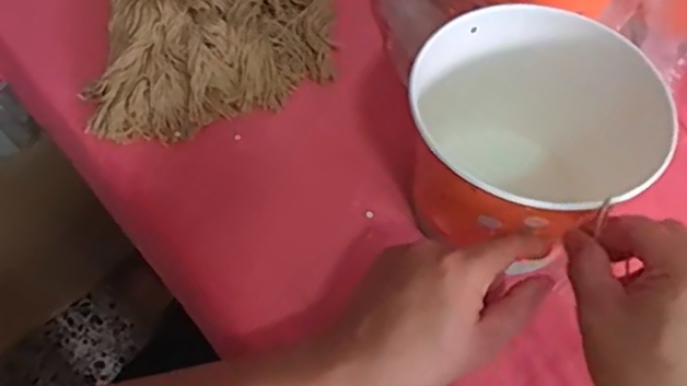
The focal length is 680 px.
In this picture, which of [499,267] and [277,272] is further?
[277,272]

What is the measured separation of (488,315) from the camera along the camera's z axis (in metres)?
0.414

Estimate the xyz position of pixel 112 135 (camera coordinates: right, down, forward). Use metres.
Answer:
(-0.200, -0.050, 0.569)

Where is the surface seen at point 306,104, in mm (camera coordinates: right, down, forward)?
(-33, -79, 599)

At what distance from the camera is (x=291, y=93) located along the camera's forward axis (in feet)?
1.970

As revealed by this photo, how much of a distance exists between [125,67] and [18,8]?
0.192 m

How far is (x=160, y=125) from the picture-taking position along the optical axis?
573mm

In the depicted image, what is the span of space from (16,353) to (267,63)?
2.991 feet

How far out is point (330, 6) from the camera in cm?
62.4

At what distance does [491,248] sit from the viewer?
41.3cm

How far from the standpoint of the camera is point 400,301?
0.400 m

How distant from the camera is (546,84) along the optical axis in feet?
1.651

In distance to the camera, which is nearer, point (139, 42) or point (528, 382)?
point (528, 382)

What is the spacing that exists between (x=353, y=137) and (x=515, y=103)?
0.139 meters

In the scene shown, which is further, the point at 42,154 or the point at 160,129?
the point at 42,154

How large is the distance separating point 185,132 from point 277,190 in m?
0.099

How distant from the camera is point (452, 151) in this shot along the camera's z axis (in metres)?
0.551

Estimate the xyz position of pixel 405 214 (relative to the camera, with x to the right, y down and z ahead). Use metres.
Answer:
(0.048, 0.017, 0.542)

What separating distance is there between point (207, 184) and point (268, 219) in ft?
0.197

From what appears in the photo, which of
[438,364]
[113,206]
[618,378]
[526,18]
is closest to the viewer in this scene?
[618,378]

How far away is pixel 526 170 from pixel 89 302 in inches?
39.36

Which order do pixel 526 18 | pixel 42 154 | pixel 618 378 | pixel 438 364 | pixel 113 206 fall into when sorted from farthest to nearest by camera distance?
pixel 42 154
pixel 113 206
pixel 526 18
pixel 438 364
pixel 618 378

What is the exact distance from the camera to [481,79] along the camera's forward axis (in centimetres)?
51.4
